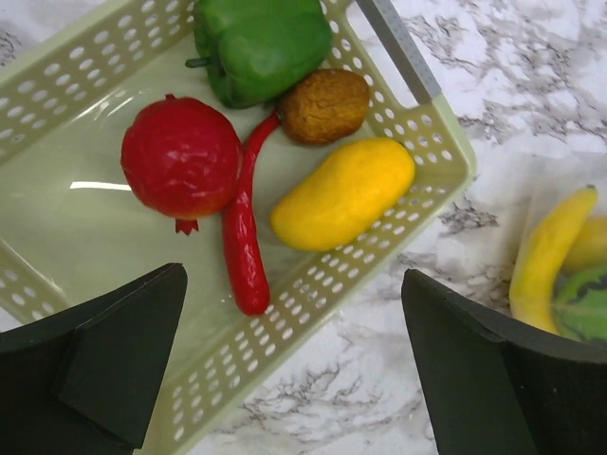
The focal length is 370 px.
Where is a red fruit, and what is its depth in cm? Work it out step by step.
Position in the image: (182, 147)
Edge pixels: (136, 119), (230, 199)
Size in the image = √((230 − 136)² + (199 − 119)²) = 123 px
Actual size ≈ 6.9 cm
Depth = focal length × actual size ÷ size in the image = 370 × 6.9 ÷ 123 = 20.8 cm
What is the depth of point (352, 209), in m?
0.261
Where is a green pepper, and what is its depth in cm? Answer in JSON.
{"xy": [258, 46], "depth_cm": 21.3}
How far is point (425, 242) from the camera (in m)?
0.351
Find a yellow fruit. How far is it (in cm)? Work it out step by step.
Position in the image: (363, 177)
Edge pixels: (291, 246), (400, 143)
Size in the image = √((400 − 291)² + (246 − 143)²) = 150 px
Actual size ≈ 11.1 cm
Depth = focal length × actual size ÷ size in the image = 370 × 11.1 ÷ 150 = 27.4 cm
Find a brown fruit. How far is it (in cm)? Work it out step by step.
Position in the image: (323, 109)
Edge pixels: (279, 107), (368, 107)
Size in the image = 368 − 279 = 89 px
Actual size ≈ 6.5 cm
Depth = focal length × actual size ÷ size in the image = 370 × 6.5 ÷ 89 = 27.0 cm
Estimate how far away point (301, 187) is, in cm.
27.3
